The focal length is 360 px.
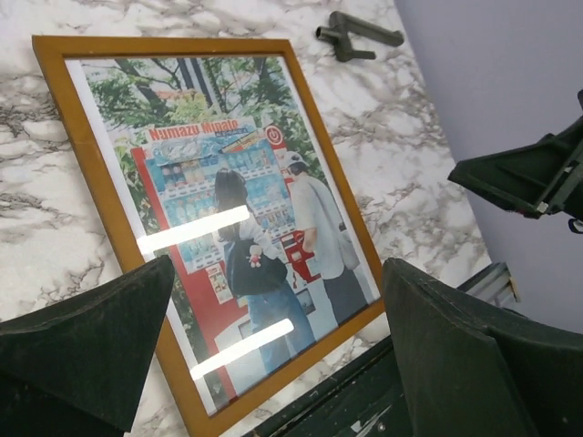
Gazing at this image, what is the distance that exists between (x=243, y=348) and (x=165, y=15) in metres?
0.427

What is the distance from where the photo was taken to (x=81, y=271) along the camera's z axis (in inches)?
13.30

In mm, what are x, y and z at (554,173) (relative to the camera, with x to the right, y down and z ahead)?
(238, -45, 323)

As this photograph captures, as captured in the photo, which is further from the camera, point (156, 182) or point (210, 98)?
point (210, 98)

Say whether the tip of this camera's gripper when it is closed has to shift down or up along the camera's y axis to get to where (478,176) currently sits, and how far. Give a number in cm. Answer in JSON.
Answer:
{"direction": "up", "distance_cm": 6.5}

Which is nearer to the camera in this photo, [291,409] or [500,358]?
[500,358]

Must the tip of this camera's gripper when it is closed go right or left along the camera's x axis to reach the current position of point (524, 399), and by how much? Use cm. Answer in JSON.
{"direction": "right", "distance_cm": 4.6}

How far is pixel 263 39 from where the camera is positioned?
20.29 inches

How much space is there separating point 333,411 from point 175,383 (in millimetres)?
217

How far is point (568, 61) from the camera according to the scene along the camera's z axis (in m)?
0.612

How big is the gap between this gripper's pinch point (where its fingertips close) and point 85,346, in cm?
7.9

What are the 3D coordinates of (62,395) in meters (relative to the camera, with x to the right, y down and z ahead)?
(-0.050, 0.038, 0.077)

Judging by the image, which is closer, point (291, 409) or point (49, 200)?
point (49, 200)

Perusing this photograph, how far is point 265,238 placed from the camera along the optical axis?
45.1 cm

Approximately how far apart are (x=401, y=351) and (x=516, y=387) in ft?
0.212

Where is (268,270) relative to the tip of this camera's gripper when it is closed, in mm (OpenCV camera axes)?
(-25, 41, 293)

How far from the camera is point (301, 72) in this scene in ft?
1.782

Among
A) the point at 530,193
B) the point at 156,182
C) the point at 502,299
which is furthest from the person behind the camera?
the point at 502,299

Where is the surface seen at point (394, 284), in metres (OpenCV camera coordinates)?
(0.037, 0.022, 0.130)

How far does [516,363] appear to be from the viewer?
6.1 centimetres

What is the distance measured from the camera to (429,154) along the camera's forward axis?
726 mm

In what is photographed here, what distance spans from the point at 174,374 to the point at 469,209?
0.669m

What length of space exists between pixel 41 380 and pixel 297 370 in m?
0.385

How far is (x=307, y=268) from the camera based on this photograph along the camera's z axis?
47.6 cm

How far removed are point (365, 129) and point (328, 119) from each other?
85mm

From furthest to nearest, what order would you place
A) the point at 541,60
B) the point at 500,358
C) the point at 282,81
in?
the point at 541,60 > the point at 282,81 > the point at 500,358

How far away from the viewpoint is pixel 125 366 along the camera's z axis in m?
0.105
